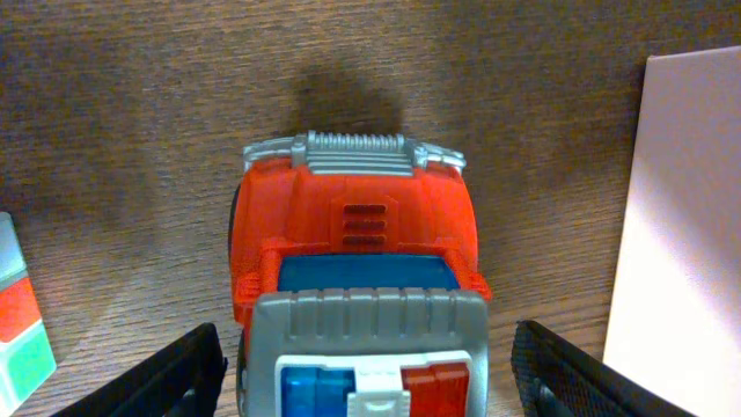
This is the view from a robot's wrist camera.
does the toy truck fall within 3.1 centimetres of gripper tips
(yes/no)
no
